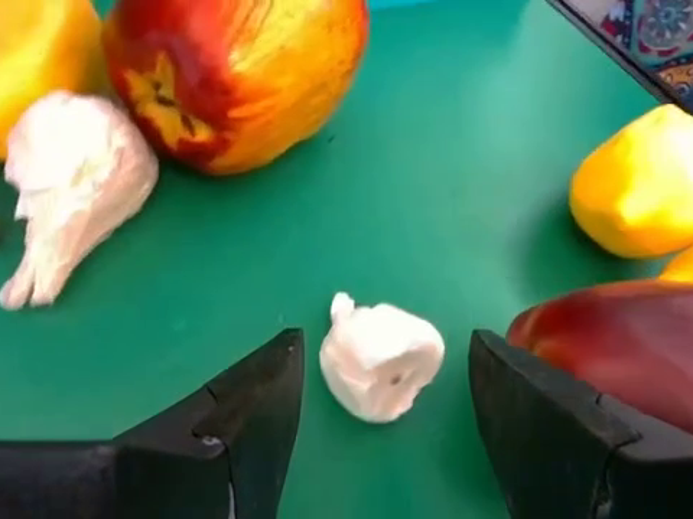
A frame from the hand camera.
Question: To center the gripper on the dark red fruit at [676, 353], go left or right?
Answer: Going by the photo, right.

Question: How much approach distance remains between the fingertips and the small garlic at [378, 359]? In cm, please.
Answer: Looks like 0.7 cm.

